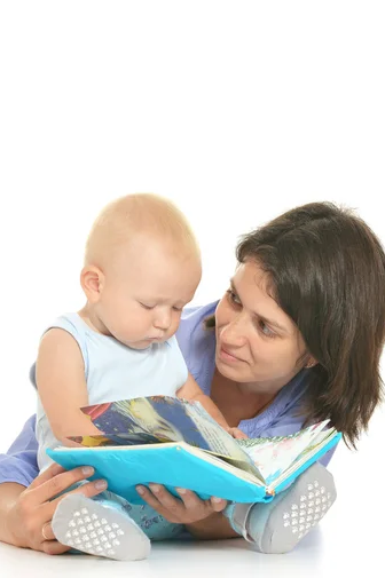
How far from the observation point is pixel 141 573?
7.30 ft

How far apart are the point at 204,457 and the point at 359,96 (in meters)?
3.26

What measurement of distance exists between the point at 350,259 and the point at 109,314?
2.32 ft

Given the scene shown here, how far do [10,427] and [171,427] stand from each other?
2416 mm

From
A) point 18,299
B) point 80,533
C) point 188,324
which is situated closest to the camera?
point 80,533

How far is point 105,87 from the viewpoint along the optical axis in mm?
5123

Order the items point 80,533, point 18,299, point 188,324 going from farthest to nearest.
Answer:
point 18,299 > point 188,324 > point 80,533

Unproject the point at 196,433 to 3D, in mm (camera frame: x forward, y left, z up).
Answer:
(2255, -9, -305)

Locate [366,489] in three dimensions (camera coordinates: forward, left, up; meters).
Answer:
(3.84, -0.62, -0.72)

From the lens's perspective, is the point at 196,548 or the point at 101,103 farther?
the point at 101,103

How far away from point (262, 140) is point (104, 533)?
123 inches

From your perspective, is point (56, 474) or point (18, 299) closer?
point (56, 474)

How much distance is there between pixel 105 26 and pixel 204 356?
254 cm

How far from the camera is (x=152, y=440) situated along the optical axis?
2.31 m

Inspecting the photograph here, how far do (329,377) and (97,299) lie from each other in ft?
2.55

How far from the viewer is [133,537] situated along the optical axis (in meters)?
2.31

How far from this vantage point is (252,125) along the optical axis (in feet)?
16.9

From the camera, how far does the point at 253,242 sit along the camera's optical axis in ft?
9.68

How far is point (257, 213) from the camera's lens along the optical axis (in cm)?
501

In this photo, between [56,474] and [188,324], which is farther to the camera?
[188,324]

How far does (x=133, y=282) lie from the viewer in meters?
2.51

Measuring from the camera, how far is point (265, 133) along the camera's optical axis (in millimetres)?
5112

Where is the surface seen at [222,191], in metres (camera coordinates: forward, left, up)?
(5.06, -0.14, 0.46)
